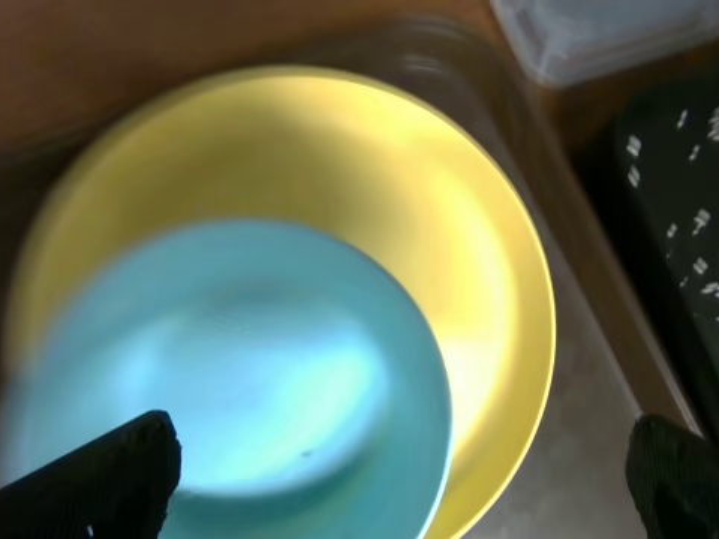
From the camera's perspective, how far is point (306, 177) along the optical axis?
0.200 m

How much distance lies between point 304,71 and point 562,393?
0.169m

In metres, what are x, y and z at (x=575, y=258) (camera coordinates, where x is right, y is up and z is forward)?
(0.096, 0.005, 0.209)

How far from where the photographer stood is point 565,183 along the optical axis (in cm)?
20.7

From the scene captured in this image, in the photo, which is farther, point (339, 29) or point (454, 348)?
point (339, 29)

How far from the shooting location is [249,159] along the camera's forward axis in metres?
0.197

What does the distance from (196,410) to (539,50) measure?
214 millimetres

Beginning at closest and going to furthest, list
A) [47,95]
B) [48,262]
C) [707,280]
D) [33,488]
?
[33,488] < [48,262] < [47,95] < [707,280]

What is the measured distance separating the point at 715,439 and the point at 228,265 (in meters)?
0.206

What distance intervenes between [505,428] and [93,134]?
198mm

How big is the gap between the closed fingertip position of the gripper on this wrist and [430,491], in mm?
61

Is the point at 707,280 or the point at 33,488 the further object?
the point at 707,280

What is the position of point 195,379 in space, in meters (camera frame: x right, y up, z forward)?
(-0.059, -0.040, 0.182)

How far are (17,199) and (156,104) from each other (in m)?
0.062

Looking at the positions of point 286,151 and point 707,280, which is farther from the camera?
point 707,280

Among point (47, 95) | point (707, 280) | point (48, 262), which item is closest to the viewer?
point (48, 262)

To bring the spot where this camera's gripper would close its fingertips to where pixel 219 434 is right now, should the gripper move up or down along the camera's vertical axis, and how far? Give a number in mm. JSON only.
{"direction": "down", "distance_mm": 26}

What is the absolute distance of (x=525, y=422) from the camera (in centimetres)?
18.4

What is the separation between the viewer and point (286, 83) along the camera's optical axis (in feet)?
0.616

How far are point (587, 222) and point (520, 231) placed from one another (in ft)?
0.118

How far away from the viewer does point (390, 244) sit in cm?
19.9

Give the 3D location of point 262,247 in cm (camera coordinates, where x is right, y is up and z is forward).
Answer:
(-3.2, 0.7, 16.7)

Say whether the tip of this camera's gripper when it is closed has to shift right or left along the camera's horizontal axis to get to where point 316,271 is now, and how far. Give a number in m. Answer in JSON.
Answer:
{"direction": "left", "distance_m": 0.021}

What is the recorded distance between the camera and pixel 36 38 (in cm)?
20.0

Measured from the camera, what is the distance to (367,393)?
18.6 cm

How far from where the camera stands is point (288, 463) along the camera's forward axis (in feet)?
0.596

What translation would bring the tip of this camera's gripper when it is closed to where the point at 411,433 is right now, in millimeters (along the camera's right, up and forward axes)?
(11, -22, 71)
